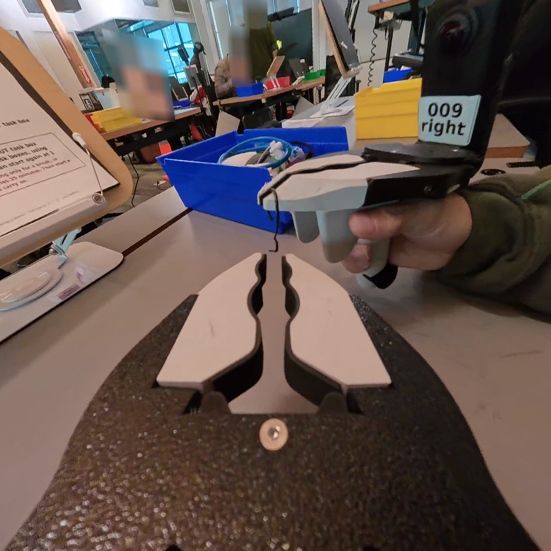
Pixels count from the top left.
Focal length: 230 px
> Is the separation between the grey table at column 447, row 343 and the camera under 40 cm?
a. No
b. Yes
b
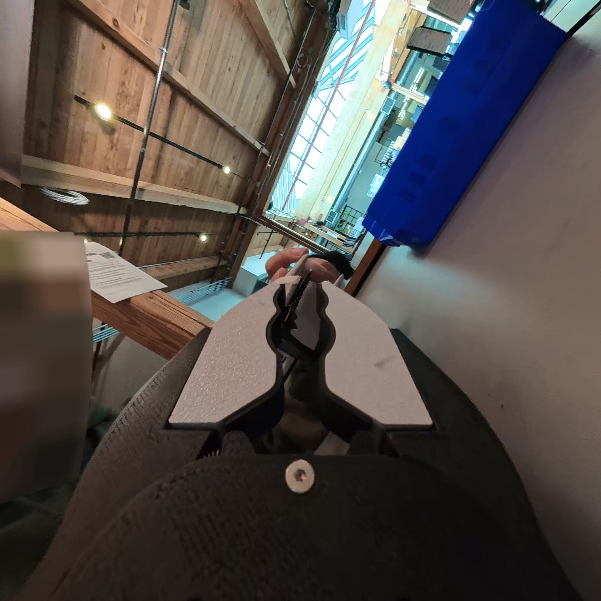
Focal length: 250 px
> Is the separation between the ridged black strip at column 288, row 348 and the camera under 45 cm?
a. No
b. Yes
b
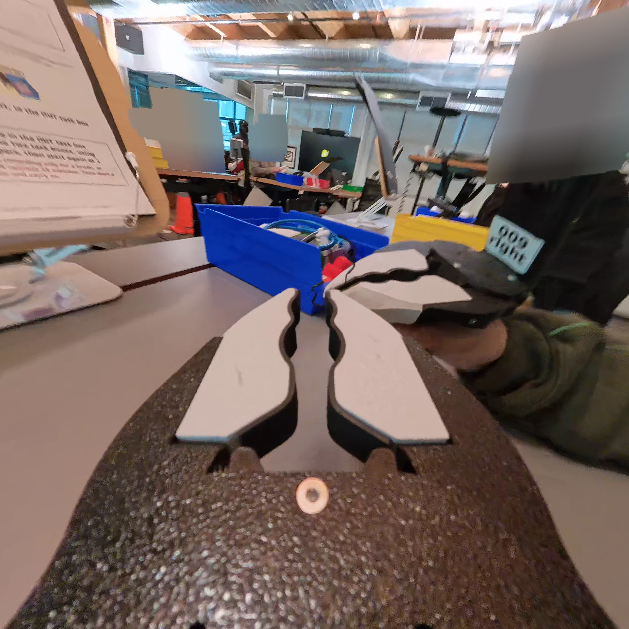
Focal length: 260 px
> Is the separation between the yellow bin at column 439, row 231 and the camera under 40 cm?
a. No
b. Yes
a
